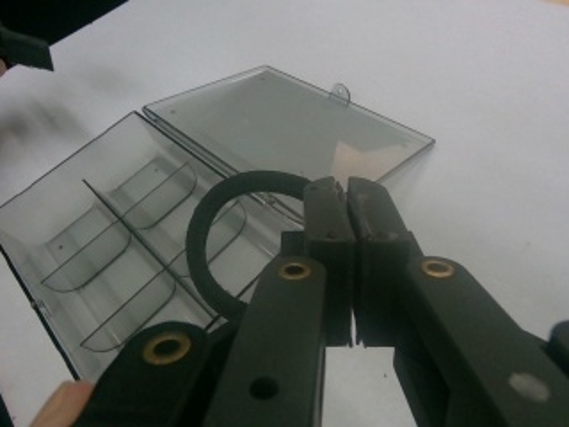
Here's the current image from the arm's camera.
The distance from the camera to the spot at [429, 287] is 2.6 inches.
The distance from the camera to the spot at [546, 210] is 8.5 inches.
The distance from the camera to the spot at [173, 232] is 10.8 inches.
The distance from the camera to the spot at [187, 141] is 10.3 inches.
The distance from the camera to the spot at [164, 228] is 10.9 inches.
